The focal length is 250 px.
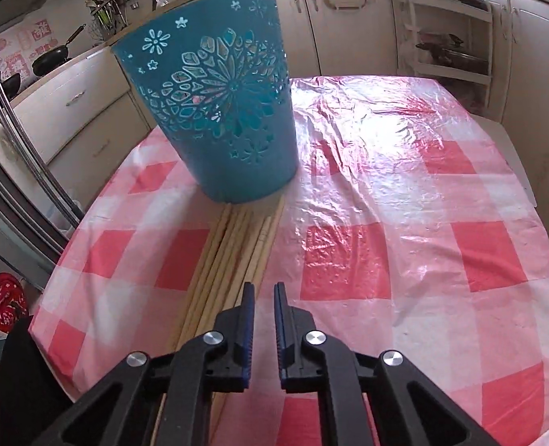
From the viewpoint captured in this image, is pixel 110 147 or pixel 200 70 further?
pixel 110 147

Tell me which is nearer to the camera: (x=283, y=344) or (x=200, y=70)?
(x=283, y=344)

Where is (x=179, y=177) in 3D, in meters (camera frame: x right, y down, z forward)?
(-0.106, -0.051, 0.259)

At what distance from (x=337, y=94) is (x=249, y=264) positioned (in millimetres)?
285

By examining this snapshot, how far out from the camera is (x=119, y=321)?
15.0 cm

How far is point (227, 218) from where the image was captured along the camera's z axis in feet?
0.652

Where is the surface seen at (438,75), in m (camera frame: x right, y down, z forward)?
(0.607, -0.544, 0.632)

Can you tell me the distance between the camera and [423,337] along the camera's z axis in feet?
0.342

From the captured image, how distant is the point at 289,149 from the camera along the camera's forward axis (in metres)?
0.194

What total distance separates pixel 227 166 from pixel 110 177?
1.323 m

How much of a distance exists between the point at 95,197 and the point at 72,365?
123.7 cm

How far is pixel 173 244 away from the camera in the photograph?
0.633 ft

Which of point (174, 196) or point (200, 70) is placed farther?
point (174, 196)

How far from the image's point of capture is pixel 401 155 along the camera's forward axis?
0.671 feet

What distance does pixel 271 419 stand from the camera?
95mm

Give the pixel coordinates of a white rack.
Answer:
[449,29]

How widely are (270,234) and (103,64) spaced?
147.1cm

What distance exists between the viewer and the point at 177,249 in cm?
18.8
